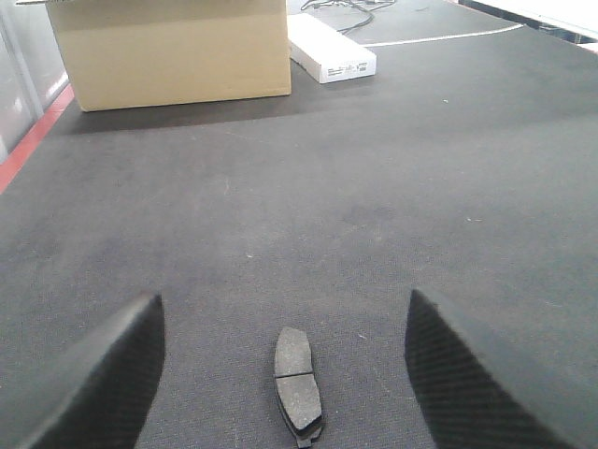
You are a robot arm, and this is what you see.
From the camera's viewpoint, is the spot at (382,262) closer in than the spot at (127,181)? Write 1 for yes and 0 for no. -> 1
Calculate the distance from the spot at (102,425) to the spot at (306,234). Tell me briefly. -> My estimate is 0.487 m.
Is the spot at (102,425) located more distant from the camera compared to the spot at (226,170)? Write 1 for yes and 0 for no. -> 0
